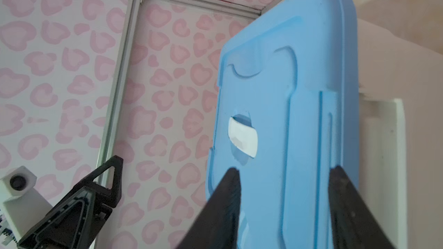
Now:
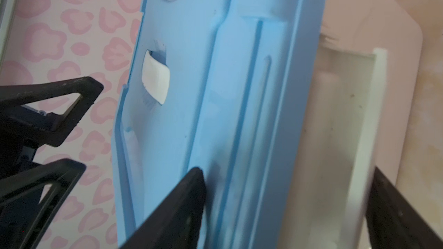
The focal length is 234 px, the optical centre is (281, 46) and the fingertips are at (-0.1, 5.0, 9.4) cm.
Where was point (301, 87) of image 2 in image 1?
[353, 131]
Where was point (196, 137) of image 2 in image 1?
[287, 180]
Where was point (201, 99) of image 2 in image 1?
[286, 150]
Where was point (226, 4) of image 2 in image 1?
[294, 81]
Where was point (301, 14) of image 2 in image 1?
[345, 85]
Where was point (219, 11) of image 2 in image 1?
[290, 86]
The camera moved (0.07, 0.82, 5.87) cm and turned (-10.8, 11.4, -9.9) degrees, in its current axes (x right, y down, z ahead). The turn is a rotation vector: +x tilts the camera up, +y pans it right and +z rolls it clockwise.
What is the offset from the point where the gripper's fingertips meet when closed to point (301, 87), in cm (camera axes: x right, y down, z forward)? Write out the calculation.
Same point in image 1: (353, 131)
Lens distortion: small
With the camera's turn undone = (353, 131) rotated by (10.8, -11.4, 9.9) degrees = (292, 88)
Disparity in x = 292 - 301 = -9 px, too small to triangulate
Depth ≈ 7.7 cm
Right of the camera = (x - centre x) * depth / focal length = (301 - 281) * 7.7 / 234 = 0.7 cm
Down from the camera = (y - centre y) * depth / focal length = (87 - 46) * 7.7 / 234 = 1.3 cm
From the fingertips = (right, down, depth) - fingertips = (0.7, 1.3, 7.7) - (-0.1, 5.0, 9.4) = (0.8, -3.7, -1.7) cm
Between the fingers? no
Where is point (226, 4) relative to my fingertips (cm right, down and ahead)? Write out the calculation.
Same point in image 1: (294, 81)
Lens distortion: small, but non-square pixels can throw off triangulation
Depth ≈ 11.0 cm
Right of the camera ≈ -2.6 cm
Down from the camera ≈ -1.8 cm
From the fingertips = (right, down, depth) - fingertips = (-2.6, -1.8, 11.0) - (-0.1, 5.0, 9.4) = (-2.5, -6.8, 1.6) cm
Between the fingers? no
